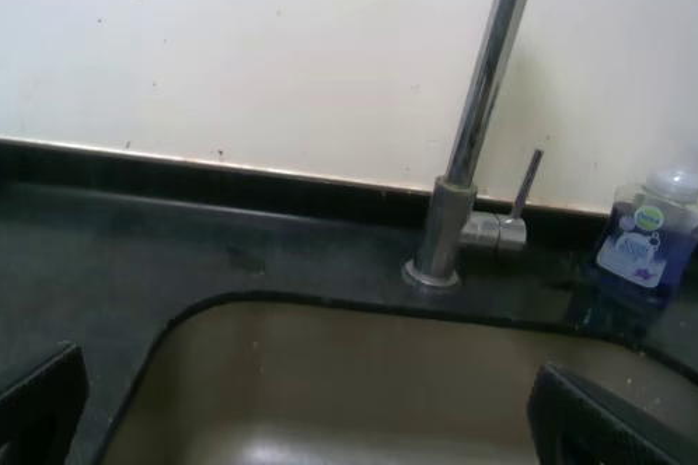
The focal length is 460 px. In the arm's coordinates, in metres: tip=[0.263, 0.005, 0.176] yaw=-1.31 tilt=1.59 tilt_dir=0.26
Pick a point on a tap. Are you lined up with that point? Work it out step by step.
Tap: pixel (478, 129)
Where the gripper would land if it went straight down: below the picture
Gap right in the picture: about 0.135 m
Gap up in the picture: about 0.292 m
Picture right, in the arm's axes = (cos(yaw), sin(yaw)) = (cos(-1.31), sin(-1.31)) = (0.258, -0.966)
Picture up, in the arm's axes = (-sin(yaw), cos(yaw)) = (0.966, 0.258)
Move = gap right * picture right + gap up * picture up = 0.135 * (0.258, -0.966) + 0.292 * (0.966, 0.258) = (0.317, -0.055) m
New position = tip + move = (0.263, 0.005) + (0.317, -0.055) = (0.580, -0.050) m
Length of the move = sqrt(0.317^2 + (-0.055)^2) = 0.322 m
Lined up (within 0.02 m)? 0.322 >= 0.02, so no
